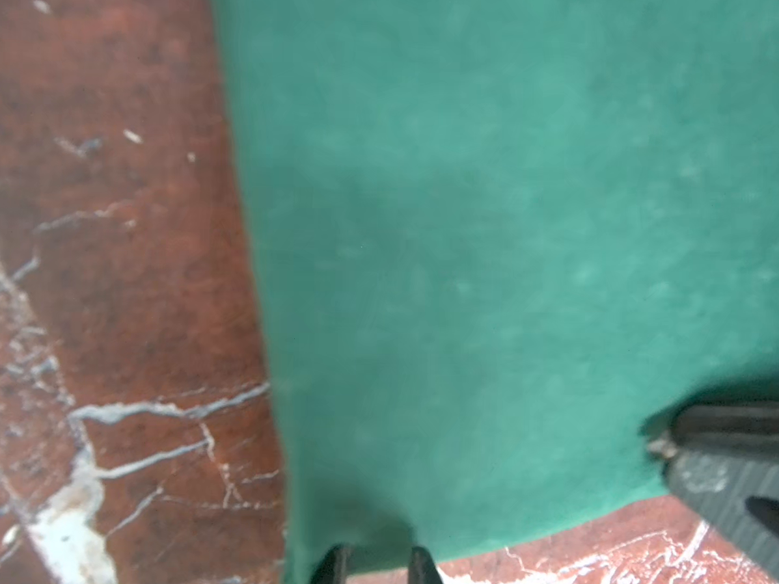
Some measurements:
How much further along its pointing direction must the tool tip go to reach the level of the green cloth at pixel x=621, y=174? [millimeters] Roughly 13 millimeters.
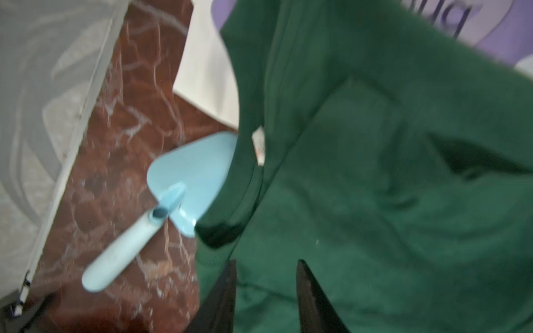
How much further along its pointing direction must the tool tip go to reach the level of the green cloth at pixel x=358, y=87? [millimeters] Roughly 45 millimeters.
